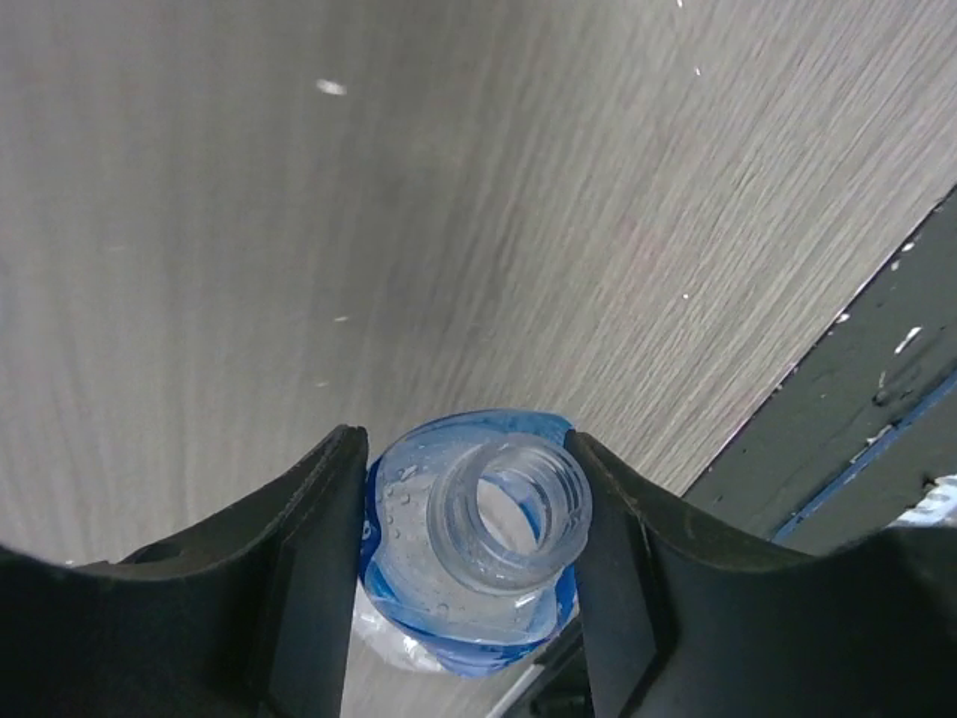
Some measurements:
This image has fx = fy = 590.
the bottle at (x=489, y=522) sideways correction: 0.6 centimeters right
